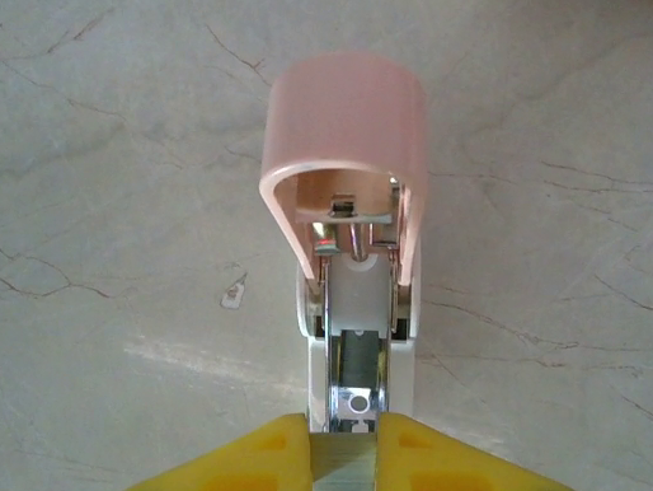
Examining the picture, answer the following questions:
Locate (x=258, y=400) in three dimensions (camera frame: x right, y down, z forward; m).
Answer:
(-0.019, 0.044, 0.141)

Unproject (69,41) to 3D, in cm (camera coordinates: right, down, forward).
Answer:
(-6.8, -5.4, 13.3)

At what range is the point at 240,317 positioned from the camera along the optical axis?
138 millimetres

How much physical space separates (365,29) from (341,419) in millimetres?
93

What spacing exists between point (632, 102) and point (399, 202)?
0.087 metres

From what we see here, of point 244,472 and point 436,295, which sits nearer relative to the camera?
point 244,472

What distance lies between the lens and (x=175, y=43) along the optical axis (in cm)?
13.0

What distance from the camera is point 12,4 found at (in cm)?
13.4

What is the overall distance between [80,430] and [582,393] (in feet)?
0.474

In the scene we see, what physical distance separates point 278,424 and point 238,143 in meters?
0.075

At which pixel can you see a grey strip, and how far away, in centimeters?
(343,490), 9.2 centimeters

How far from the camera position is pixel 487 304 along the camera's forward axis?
129 mm

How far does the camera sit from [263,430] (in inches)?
3.25

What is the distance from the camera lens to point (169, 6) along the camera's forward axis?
0.129 m

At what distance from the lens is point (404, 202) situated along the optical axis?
0.066m

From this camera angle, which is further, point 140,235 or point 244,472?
point 140,235

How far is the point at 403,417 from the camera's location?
0.088m
